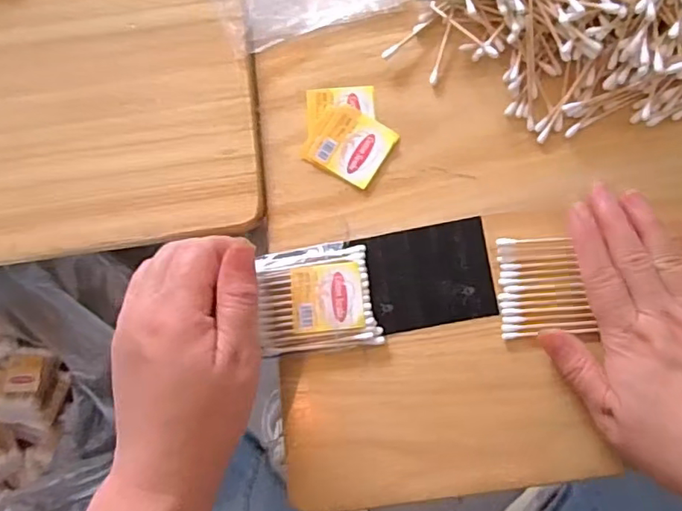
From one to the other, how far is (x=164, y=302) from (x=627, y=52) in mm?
287

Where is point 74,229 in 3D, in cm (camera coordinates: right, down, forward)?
(-16.4, -1.8, 37.1)

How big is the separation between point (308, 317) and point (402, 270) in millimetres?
63

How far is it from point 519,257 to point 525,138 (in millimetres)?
76

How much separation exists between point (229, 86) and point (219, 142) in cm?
3.7

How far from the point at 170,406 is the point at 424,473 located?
0.145m

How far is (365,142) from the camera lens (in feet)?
1.149

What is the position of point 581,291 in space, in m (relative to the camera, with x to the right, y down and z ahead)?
(0.140, 0.021, 0.312)

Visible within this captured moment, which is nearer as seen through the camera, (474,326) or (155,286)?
(155,286)

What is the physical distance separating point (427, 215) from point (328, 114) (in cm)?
9.1

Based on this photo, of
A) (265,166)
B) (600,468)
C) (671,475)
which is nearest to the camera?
(671,475)

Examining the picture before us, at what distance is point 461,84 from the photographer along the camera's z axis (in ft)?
1.136

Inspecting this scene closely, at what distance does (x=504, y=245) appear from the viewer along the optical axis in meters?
0.329

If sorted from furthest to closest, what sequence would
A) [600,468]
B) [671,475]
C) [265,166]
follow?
[265,166] → [600,468] → [671,475]

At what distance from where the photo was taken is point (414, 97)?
0.350 meters

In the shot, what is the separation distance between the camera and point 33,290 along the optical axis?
776mm

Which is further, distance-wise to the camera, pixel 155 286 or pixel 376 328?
pixel 376 328

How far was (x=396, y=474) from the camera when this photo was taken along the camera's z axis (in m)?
0.325

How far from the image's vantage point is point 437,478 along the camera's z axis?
12.62 inches

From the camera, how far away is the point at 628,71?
1.007 feet

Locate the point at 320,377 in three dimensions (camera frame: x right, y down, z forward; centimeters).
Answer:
(-1.0, 7.1, 33.6)

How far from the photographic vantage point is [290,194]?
1.166 ft
